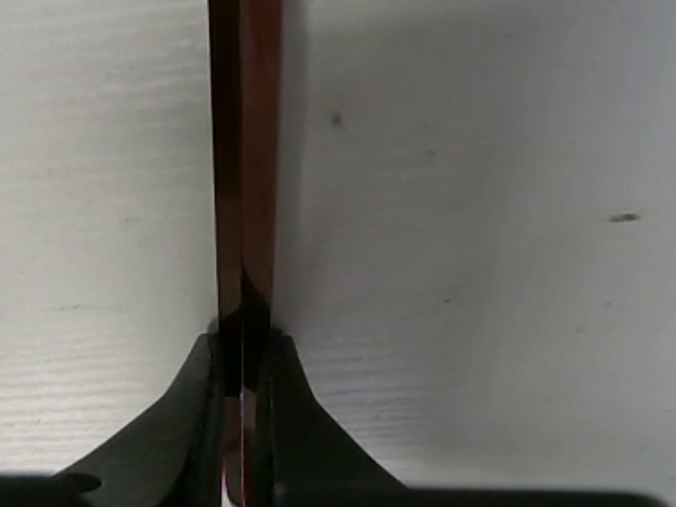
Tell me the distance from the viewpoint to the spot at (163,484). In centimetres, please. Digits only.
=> 7.3
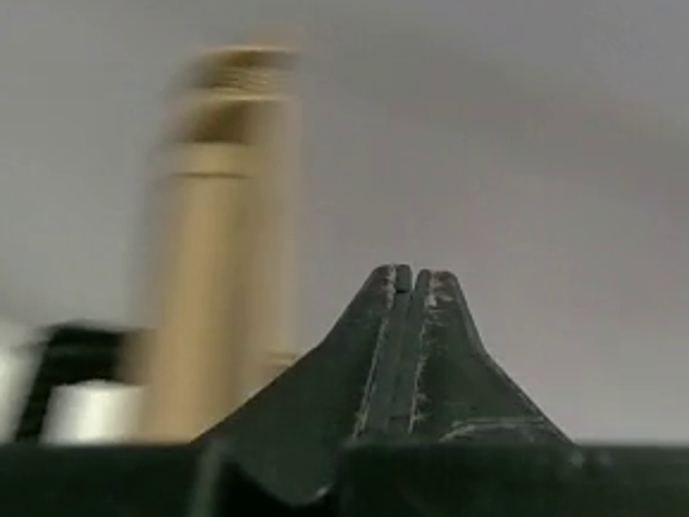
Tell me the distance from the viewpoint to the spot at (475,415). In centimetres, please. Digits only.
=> 8.7
